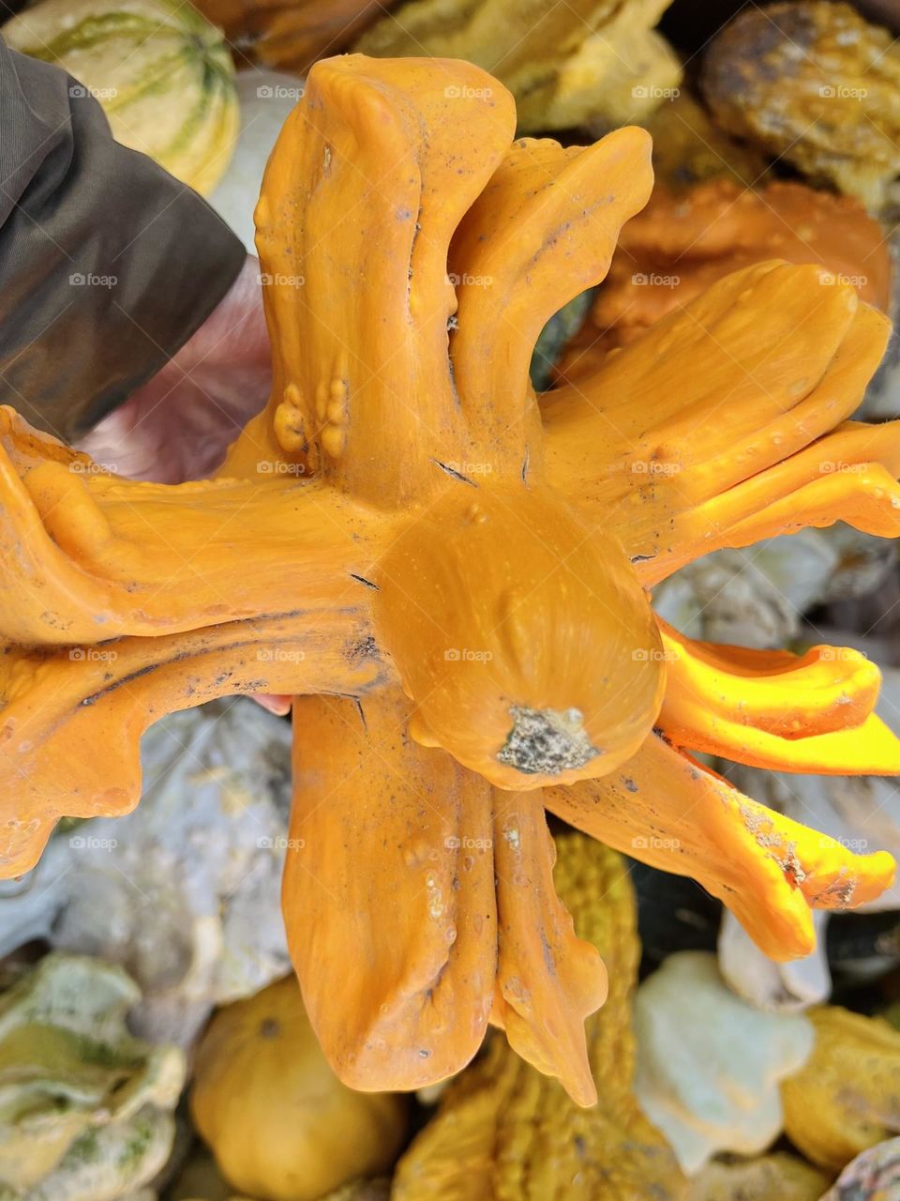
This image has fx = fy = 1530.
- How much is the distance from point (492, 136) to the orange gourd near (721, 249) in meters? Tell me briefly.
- approx 0.141 m
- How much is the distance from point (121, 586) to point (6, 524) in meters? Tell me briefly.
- approx 0.022 m
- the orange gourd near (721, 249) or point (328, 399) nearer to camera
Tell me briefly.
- Point (328, 399) is the nearer one.
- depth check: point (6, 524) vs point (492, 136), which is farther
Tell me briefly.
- That's point (492, 136).
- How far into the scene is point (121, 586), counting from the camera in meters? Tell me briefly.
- Close to 0.252 m.
